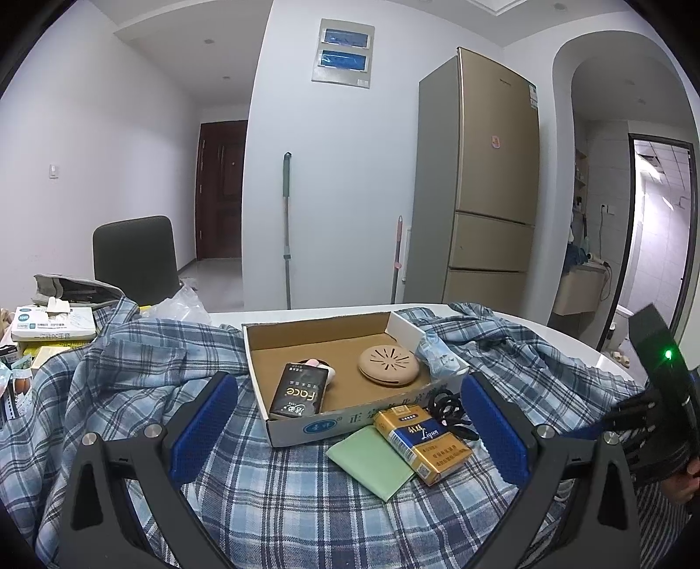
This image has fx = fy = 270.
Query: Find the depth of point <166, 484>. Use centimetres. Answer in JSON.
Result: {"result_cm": 4.2}
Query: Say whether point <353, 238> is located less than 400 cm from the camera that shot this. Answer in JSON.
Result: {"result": true}
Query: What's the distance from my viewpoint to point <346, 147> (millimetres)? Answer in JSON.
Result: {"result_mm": 1297}
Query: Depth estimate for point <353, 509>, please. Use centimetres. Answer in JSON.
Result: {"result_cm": 16.2}
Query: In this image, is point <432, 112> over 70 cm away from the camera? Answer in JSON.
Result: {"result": true}
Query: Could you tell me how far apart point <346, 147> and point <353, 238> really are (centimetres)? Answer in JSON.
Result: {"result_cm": 51.6}
